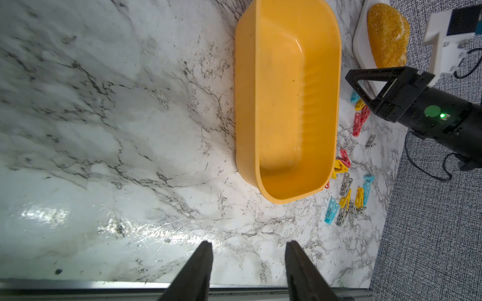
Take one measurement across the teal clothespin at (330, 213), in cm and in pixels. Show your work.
Real span ~ 5.4 cm
Opposite edges: (327, 223), (336, 200)
Span in pixels = sqrt((336 - 327)**2 + (223 - 200)**2) = 25 px
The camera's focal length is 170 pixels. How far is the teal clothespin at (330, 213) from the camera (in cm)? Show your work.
Depth = focal length * real span / span in pixels = 170 * 5.4 / 25 = 36.7 cm
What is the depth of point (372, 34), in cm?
41.9
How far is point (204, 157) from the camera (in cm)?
20.9
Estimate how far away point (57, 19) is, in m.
0.130
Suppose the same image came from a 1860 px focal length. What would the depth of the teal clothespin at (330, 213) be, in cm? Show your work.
Depth = focal length * real span / span in pixels = 1860 * 5.4 / 25 = 401.8 cm
